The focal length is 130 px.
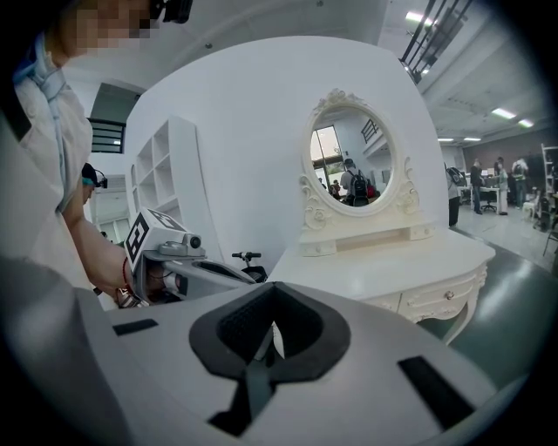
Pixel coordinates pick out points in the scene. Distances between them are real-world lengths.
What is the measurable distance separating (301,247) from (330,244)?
14.8 cm

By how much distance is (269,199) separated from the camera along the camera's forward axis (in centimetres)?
80.7

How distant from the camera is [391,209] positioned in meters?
0.57

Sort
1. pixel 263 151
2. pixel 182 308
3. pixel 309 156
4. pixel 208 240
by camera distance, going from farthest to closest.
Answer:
pixel 208 240 > pixel 263 151 > pixel 309 156 > pixel 182 308

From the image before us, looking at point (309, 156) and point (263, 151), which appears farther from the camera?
point (263, 151)

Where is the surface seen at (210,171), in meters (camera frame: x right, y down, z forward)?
(-0.508, -0.377, 0.898)

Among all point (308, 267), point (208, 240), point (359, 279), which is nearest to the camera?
point (359, 279)

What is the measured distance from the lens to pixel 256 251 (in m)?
0.91

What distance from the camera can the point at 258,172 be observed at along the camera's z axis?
2.602 feet

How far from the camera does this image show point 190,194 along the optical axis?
2.653 ft

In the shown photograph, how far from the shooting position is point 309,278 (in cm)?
47.5

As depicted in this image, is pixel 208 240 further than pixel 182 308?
Yes

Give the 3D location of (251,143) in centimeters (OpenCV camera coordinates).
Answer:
(-16.9, -50.0, 76.6)

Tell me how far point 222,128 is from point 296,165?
62.5cm

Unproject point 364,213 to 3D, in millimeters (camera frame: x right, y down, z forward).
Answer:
(449, -38, 617)

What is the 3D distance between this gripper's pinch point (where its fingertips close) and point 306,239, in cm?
57.9

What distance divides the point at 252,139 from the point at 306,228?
2.146ft

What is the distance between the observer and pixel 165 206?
841 mm

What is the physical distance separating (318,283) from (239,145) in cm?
91.1

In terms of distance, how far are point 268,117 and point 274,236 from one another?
30.15 inches

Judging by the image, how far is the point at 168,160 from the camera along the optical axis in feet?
2.44

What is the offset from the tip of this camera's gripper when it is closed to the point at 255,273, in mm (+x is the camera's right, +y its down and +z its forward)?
(-124, 245, 610)

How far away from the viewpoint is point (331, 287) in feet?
1.28

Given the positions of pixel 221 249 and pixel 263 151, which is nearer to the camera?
pixel 263 151

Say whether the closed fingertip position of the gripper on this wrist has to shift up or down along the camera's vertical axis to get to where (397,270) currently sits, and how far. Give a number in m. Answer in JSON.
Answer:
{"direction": "down", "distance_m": 0.122}

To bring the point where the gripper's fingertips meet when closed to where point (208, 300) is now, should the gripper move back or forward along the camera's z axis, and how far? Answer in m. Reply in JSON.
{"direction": "back", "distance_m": 0.035}

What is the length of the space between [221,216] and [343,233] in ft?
2.73
